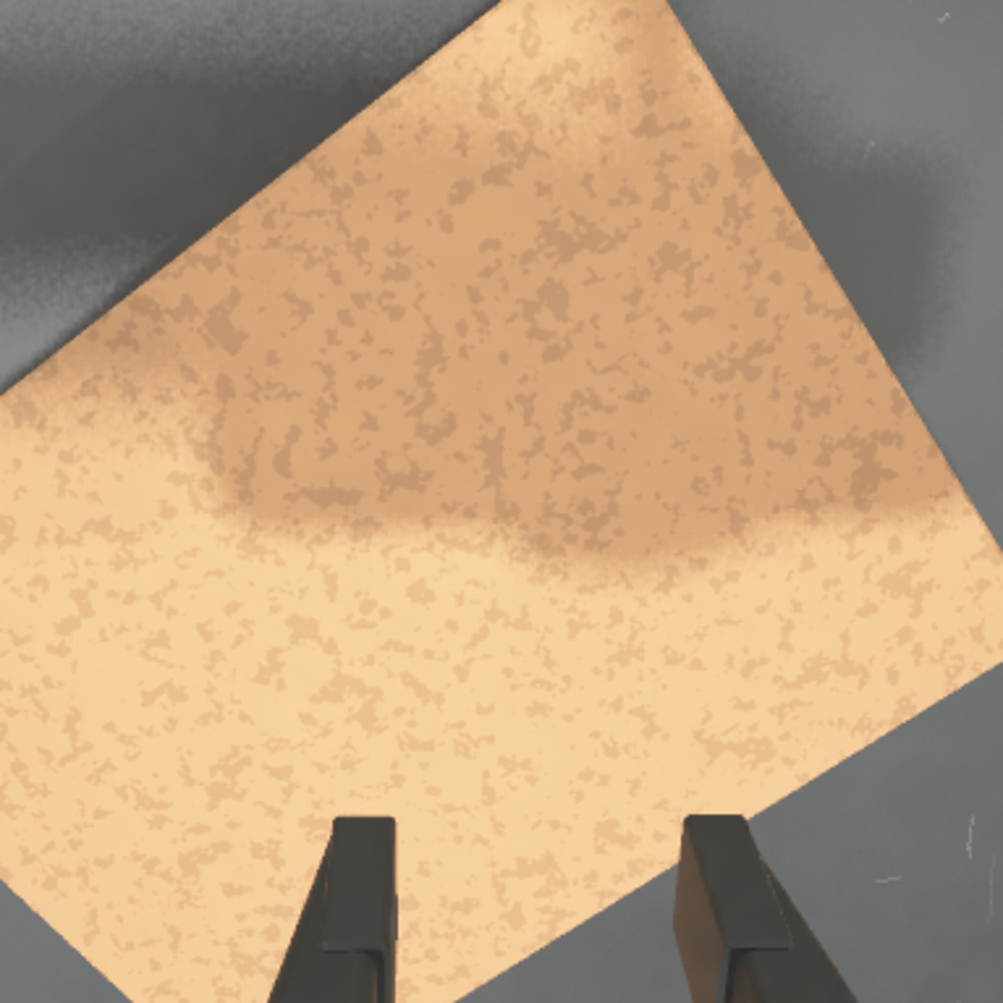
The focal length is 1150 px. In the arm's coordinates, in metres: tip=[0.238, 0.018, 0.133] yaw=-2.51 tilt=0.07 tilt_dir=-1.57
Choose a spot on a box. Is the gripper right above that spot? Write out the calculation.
Box: at (415, 535)
Going straight down, the gripper lands at: (462, 493)
Offset right in the picture ≈ -0.009 m
Offset up in the picture ≈ -0.009 m
Picture right, in the arm's axes = (cos(yaw), sin(yaw)) = (cos(-2.51), sin(-2.51)) = (-0.807, -0.590)
Picture up, in the arm's axes = (-sin(yaw), cos(yaw)) = (0.590, -0.807)
Move = offset right × picture right + offset up × picture up = -0.009 × (-0.807, -0.590) + (-0.009) × (0.590, -0.807) = (0.002, 0.013) m
Goal = tip + move = (0.238, 0.018) + (0.002, 0.013) = (0.240, 0.031) m
Length of the move = √(0.002² + 0.013²) = 0.013 m
Lined up (within 0.02 m)? 0.013 < 0.02, so yes
